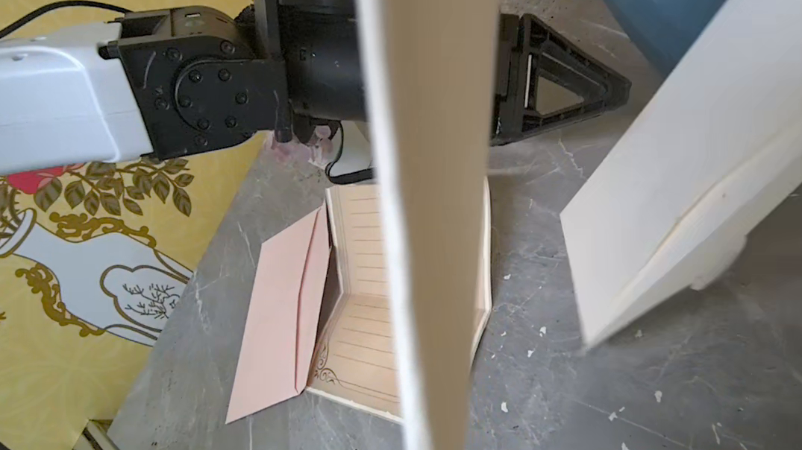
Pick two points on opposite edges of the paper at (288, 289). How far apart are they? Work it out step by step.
Physical size ≈ 21.0 cm
Edges: (265, 407), (304, 216)
Apparent size = √((304 − 265)² + (407 − 216)²) = 195 px
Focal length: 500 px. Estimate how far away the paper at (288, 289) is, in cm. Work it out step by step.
Depth = focal length × physical size / apparent size = 500 × 21.0 / 195 = 53.8 cm
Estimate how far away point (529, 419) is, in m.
0.324
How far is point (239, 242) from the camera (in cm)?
67.6
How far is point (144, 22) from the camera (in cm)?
24.5
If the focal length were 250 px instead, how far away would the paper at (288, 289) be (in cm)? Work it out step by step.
Depth = focal length × physical size / apparent size = 250 × 21.0 / 195 = 26.9 cm
